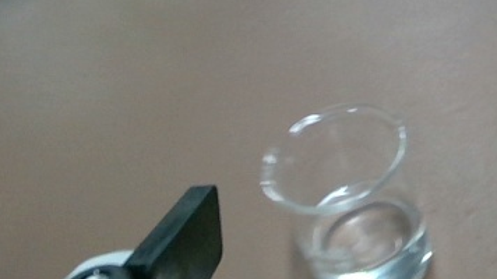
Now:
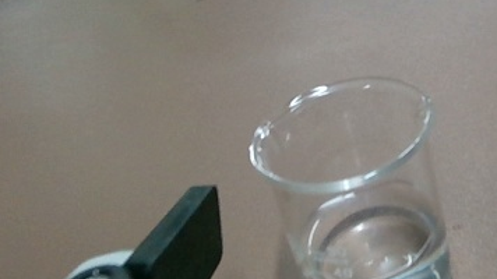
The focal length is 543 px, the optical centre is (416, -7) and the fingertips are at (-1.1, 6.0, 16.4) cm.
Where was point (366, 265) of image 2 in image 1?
[362, 252]
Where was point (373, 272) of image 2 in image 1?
[369, 258]
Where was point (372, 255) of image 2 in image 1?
[366, 243]
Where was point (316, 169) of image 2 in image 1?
[313, 183]
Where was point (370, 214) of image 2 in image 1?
[363, 209]
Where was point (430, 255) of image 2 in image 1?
[414, 237]
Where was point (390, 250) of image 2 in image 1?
[381, 236]
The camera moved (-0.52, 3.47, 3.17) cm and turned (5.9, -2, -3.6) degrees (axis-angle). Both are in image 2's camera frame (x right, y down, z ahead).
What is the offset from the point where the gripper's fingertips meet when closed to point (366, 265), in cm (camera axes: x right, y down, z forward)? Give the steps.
Match in image 1: (362, 252)
Lens distortion: small
With the camera's turn undone = (362, 252) rotated by (-5.9, 2, 3.6) degrees = (360, 320)
Shift in y = 320 − 265 = 55 px
Pixels from centre = 320 − (-7) = 327 px
Depth = (focal length × move down − pixels from centre × move ahead) / shift = (543 × 3.47 − 327 × 3.17) / 55 = (1884.21 − 1036.59) / 55 = 847.62 / 55 = 15.4 cm
Right of the camera = (x − centre x) × depth / focal length = (366 − 416) × 15.4 / 543 = -1.4 cm
Down from the camera = (y − centre y) × depth / focal length = (265 − (-7)) × 15.4 / 543 = 7.7 cm
From the fingertips = (right, down, depth) − fingertips = (-1.4, 7.7, 15.4) − (-1.1, 6.0, 16.4) = (-0.3, 1.7, -1.0) cm
Is that point where the fingertips would close? maybe
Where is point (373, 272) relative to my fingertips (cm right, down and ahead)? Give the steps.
Match in image 1: (369, 258)
Lens distortion: small
With the camera's turn undone = (369, 258) rotated by (-5.9, 2, 3.6) degrees = (367, 327)
Shift in y = 327 − 272 = 55 px
Pixels from centre = 327 − (-7) = 334 px
Depth = (focal length × move down − pixels from centre × move ahead) / shift = (543 × 3.47 − 334 × 3.17) / 55 = (1884.21 − 1058.78) / 55 = 825.43 / 55 = 15.0 cm
Right of the camera = (x − centre x) × depth / focal length = (373 − 416) × 15.0 / 543 = -1.2 cm
Down from the camera = (y − centre y) × depth / focal length = (272 − (-7)) × 15.0 / 543 = 7.7 cm
From the fingertips = (right, down, depth) − fingertips = (-1.2, 7.7, 15.0) − (-1.1, 6.0, 16.4) = (-0.1, 1.7, -1.4) cm
Is that point where the fingertips would close? maybe
